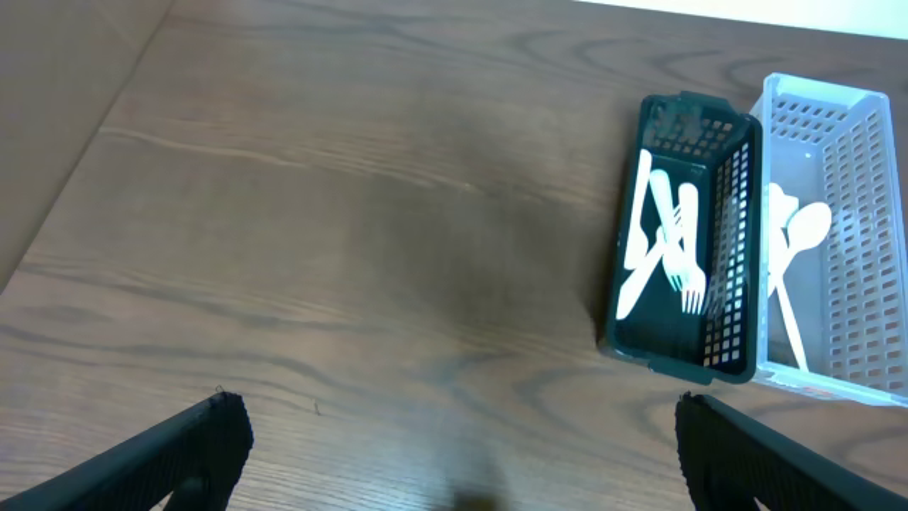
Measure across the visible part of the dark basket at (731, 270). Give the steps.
True size ≈ 13.0 cm
Edge pixels: (617, 227), (759, 246)
Apparent size = √((759 - 617)² + (246 - 227)²) = 143 px
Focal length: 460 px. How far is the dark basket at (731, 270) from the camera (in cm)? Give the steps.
Depth = focal length × true size / apparent size = 460 × 13.0 / 143 = 41.8 cm
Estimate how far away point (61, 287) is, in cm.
51.3
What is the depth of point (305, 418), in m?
0.46
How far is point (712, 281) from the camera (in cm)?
49.1
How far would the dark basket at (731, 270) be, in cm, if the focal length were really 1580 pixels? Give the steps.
Depth = focal length × true size / apparent size = 1580 × 13.0 / 143 = 143.6 cm
